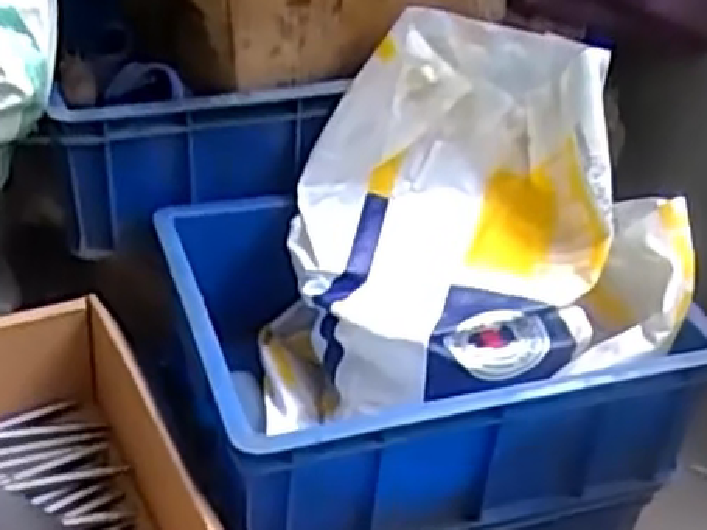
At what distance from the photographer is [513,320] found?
2.843 feet

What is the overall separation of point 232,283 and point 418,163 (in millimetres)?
193

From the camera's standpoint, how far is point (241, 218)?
0.938 m

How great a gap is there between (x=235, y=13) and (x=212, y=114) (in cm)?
8.2

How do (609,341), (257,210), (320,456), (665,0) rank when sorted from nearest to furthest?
(320,456), (609,341), (257,210), (665,0)

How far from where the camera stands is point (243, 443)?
0.738 metres

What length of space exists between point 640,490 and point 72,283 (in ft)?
1.810

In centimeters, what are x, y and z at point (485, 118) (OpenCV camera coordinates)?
(11.6, -12.9, 97.3)

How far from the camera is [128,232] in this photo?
0.968 m

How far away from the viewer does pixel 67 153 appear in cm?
89.0

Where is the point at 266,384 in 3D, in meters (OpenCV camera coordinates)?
(-0.070, 0.097, 0.896)

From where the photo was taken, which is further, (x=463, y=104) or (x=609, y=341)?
(x=463, y=104)

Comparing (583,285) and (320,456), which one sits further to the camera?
(583,285)

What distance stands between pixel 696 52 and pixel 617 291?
481 mm

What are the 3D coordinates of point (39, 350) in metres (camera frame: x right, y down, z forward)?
(-0.266, 0.072, 0.945)

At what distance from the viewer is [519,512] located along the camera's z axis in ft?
2.858

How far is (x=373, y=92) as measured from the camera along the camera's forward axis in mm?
904

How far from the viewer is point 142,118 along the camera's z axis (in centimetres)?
88.6

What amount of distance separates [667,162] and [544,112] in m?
0.392

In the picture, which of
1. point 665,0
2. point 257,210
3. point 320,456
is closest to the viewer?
point 320,456

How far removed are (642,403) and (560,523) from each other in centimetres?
12.6

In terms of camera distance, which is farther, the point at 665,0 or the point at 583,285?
the point at 665,0

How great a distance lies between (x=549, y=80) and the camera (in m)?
0.960
